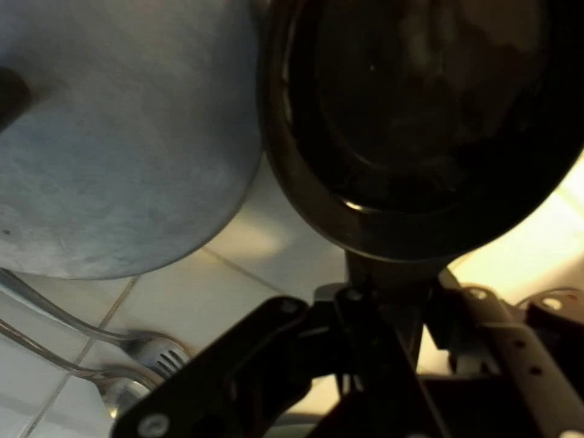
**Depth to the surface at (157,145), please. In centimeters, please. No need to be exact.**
Roughly 14 cm.

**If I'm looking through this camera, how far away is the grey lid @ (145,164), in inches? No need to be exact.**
Roughly 6 in.

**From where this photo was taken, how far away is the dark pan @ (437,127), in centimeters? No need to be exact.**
Roughly 15 cm.

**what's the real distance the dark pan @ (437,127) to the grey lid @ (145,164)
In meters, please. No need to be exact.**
Roughly 0.10 m.

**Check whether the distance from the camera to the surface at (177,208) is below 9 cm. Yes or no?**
No.

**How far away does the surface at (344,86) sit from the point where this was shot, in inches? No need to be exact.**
Roughly 6 in.

